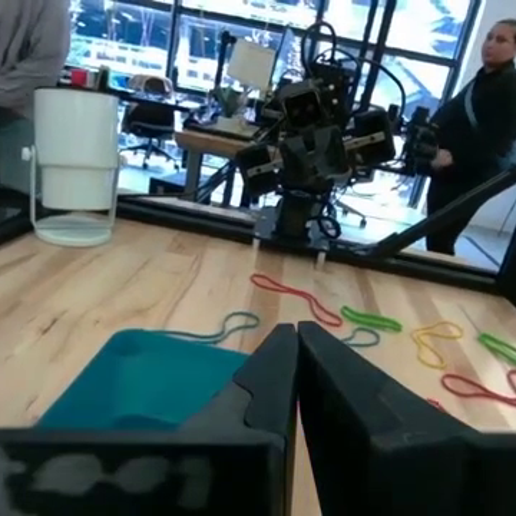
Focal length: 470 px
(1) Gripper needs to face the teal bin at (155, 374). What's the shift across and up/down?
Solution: Left by 0.086 metres, then down by 0.138 metres
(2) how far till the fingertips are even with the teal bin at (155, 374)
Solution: 0.196 metres
